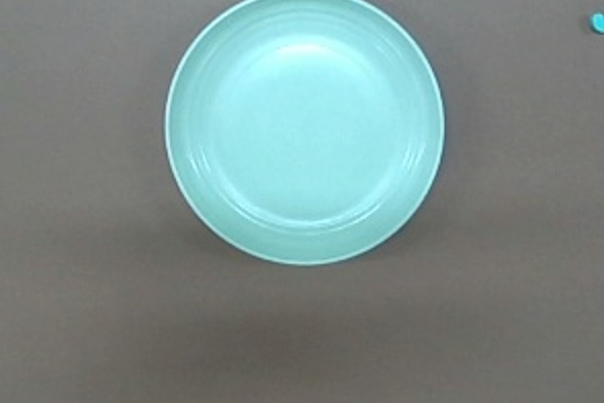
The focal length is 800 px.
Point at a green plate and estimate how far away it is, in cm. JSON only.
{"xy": [306, 107], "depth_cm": 58.0}
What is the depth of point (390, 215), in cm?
57.9
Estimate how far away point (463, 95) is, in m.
0.58
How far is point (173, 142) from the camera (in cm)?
57.0
